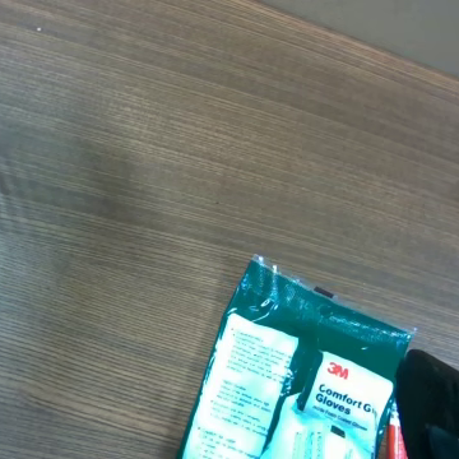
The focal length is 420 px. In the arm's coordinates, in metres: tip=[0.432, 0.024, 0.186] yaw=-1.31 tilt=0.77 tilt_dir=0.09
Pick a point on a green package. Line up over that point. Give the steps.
Green package: pixel (295, 397)
Going straight down, the gripper lands at: (130, 364)
Offset right in the picture ~ 0.111 m
Offset up in the picture ~ -0.020 m
Picture right, in the arm's axes = (cos(yaw), sin(yaw)) = (cos(-1.31), sin(-1.31)) = (0.258, -0.966)
Picture up, in the arm's axes = (-sin(yaw), cos(yaw)) = (0.966, 0.258)
Move = offset right * picture right + offset up * picture up = 0.111 * (0.258, -0.966) + (-0.020) * (0.966, 0.258) = (0.009, -0.112) m
New position = tip + move = (0.432, 0.024) + (0.009, -0.112) = (0.441, -0.088) m
Length of the move = sqrt(0.009**2 + (-0.112)**2) = 0.112 m
Lined up before moving (within 0.02 m)? 0.112 >= 0.02, so no
